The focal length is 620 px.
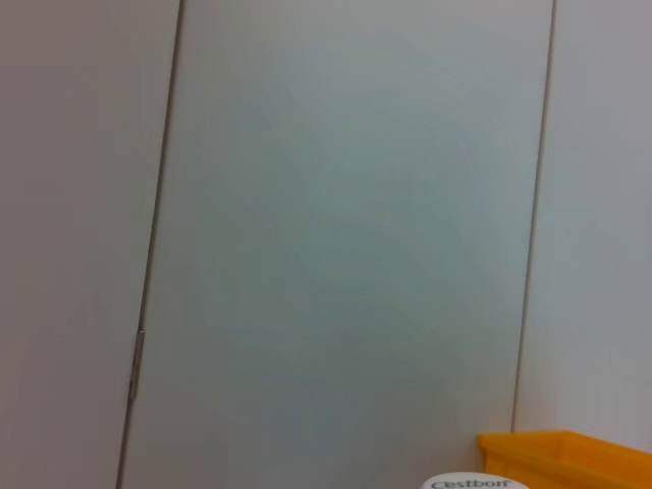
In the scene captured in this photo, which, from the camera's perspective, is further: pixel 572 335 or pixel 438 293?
pixel 572 335

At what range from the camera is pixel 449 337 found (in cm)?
58.5

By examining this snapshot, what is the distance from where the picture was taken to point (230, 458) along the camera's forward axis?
46.0cm

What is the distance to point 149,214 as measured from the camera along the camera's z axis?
42.2cm

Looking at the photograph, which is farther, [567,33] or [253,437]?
[567,33]

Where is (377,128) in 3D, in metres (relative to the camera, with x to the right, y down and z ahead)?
(0.050, -0.101, 0.527)

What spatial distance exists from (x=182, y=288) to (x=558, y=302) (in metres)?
0.44

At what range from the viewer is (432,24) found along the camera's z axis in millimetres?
557

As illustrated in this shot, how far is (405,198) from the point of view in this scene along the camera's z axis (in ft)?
1.80

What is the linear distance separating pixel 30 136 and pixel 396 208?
0.965ft

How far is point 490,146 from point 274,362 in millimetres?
303

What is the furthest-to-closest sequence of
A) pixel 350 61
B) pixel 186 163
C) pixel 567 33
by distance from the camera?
pixel 567 33, pixel 350 61, pixel 186 163

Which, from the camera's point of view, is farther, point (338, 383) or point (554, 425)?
point (554, 425)

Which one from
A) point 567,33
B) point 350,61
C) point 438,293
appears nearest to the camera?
point 350,61

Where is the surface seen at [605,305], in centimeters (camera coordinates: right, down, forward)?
(34.0, 6.9, 74.5)

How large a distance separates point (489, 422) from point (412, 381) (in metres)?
0.12

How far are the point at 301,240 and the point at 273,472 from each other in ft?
0.59

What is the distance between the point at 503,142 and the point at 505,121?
0.02m

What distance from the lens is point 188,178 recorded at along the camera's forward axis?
43.6cm

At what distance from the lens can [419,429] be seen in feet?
1.86

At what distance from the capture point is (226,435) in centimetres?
45.8

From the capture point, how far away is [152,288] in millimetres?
425

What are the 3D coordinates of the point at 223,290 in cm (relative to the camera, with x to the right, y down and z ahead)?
(-7.0, 3.2, 45.3)
